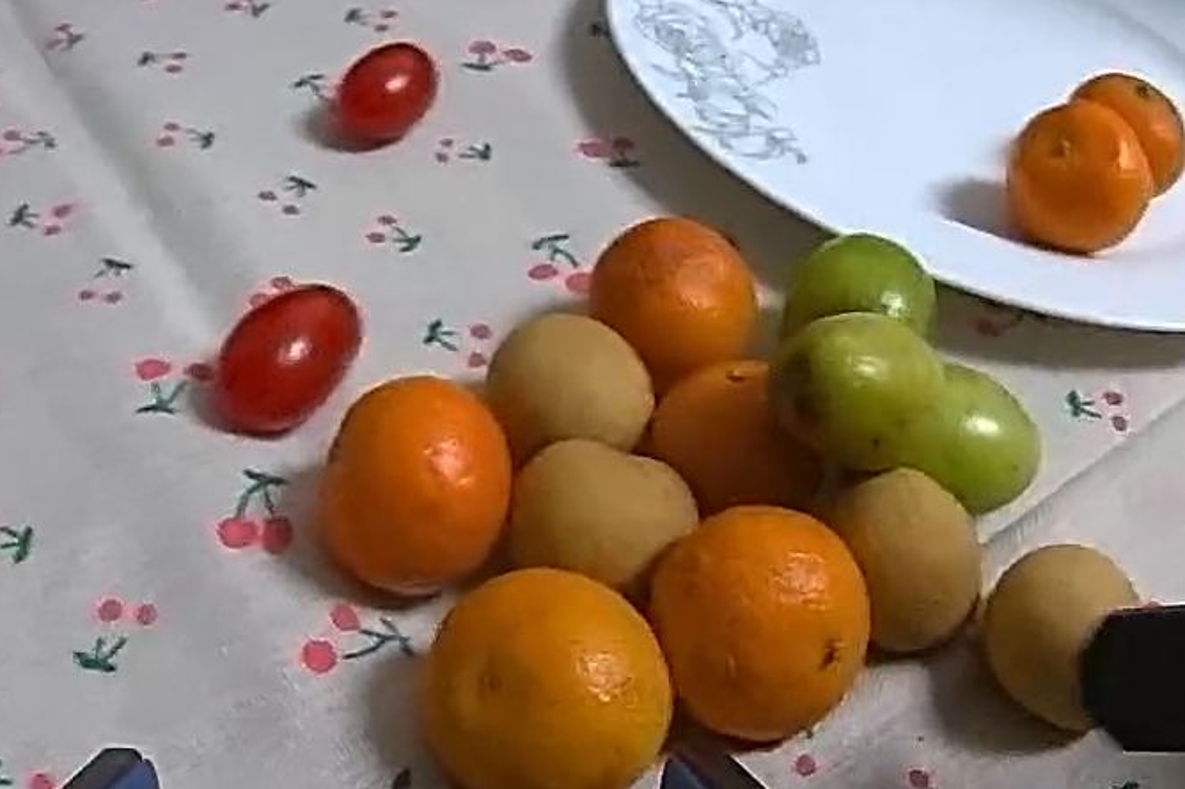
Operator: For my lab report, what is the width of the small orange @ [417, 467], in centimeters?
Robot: 2.8 cm
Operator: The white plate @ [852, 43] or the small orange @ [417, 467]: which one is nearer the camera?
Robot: The small orange
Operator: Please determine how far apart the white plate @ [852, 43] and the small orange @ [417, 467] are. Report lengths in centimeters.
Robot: 20.1 cm
